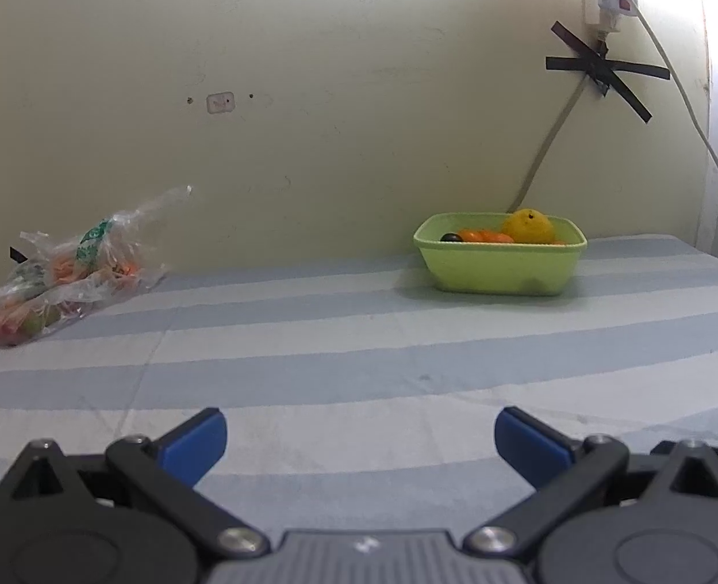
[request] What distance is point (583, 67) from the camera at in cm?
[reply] Roughly 46.6cm.
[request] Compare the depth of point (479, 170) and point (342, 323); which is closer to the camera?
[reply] Point (342, 323), it seems.
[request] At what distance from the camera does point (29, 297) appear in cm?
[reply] I'd say 42.2cm.
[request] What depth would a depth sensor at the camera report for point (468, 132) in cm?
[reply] Looks like 50.6cm.
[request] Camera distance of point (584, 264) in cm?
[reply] Approximately 46.7cm.
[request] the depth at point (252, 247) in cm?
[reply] 54.6cm or so.
